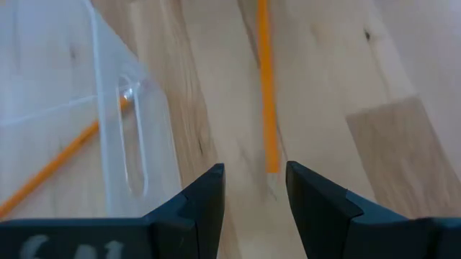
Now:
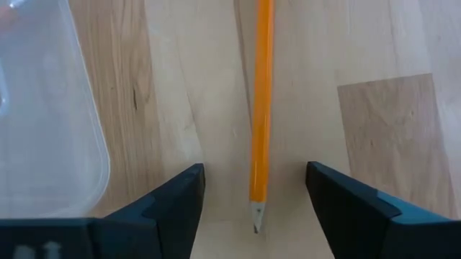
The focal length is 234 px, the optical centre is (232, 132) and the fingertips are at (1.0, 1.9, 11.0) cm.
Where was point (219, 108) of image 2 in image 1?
[259, 147]
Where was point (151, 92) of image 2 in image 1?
[211, 141]
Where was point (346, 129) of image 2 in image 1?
[360, 151]
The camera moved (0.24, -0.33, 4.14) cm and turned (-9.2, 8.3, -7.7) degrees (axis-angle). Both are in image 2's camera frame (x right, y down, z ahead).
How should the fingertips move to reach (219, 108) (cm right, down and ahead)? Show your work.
Same point in image 1: (259, 147)
Lens distortion: small
Corrected for the turn = (259, 147) rotated by (9.2, -8.3, 7.7) degrees = (225, 111)
Shift in x = 225 - 219 = 6 px, too small to triangulate
Depth by eye ≈ 10.4 cm
Right of the camera = (x - centre x) · depth / focal length = (219 - 232) · 10.4 / 234 = -0.6 cm
Down from the camera = (y - centre y) · depth / focal length = (108 - 132) · 10.4 / 234 = -1.1 cm
Offset = (right, down, depth) - fingertips = (-0.6, -1.1, 10.4) - (1.0, 1.9, 11.0) = (-1.6, -3.0, -0.6) cm
Is that point where the fingertips would close? no
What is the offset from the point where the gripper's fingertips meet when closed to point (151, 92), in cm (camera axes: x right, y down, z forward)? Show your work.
Same point in image 1: (211, 141)
Lens distortion: small
Corrected for the turn = (211, 141) rotated by (9.2, -8.3, 7.7) degrees = (177, 98)
Shift in x = 177 - 151 = 26 px
Pixels from centre = 177 - 232 = -55 px
Depth = (focal length · move right - pixels from centre · move ahead) / shift = (234 · 0.24 - (-55) · 4.14) / 26 = (56.16 - (-227.7)) / 26 = 283.86 / 26 = 10.9 cm
Right of the camera = (x - centre x) · depth / focal length = (151 - 232) · 10.9 / 234 = -3.8 cm
Down from the camera = (y - centre y) · depth / focal length = (92 - 132) · 10.9 / 234 = -1.9 cm
Offset = (right, down, depth) - fingertips = (-3.8, -1.9, 10.9) - (1.0, 1.9, 11.0) = (-4.8, -3.8, -0.1) cm
Is that point where the fingertips would close? no
